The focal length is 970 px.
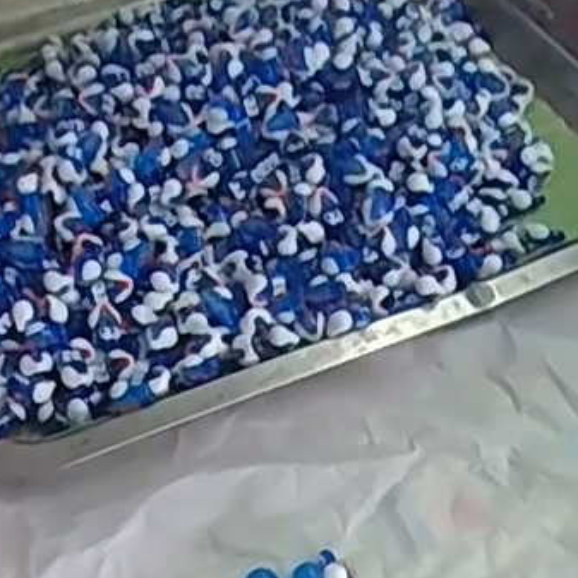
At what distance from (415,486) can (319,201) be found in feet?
0.41

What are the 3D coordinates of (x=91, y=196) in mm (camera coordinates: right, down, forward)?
(-83, -39, 407)

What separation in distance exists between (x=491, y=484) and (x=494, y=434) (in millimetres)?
21

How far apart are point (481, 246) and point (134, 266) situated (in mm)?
146

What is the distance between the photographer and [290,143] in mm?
438

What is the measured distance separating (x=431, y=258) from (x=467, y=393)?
59 mm

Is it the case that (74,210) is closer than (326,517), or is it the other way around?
(326,517)

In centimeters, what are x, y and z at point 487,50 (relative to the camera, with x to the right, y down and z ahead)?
(9.9, -11.9, 51.5)

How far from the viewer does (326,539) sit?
345mm

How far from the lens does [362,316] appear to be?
1.275 ft

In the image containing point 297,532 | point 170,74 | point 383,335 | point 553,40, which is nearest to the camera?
point 297,532

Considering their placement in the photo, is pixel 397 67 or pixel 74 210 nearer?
pixel 74 210

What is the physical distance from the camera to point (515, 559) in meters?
0.34

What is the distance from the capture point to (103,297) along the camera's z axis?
38.2 cm

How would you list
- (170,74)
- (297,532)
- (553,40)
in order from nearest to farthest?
(297,532), (170,74), (553,40)

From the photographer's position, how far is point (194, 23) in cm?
47.0

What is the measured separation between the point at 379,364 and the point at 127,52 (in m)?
0.19

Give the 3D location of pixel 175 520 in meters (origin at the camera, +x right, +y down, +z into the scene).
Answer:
(-0.041, 0.084, 0.345)

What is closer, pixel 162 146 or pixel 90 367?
pixel 90 367

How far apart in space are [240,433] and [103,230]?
0.10m

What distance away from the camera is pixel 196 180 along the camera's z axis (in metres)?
0.42

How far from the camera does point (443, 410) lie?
379mm

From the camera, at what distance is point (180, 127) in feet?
1.40
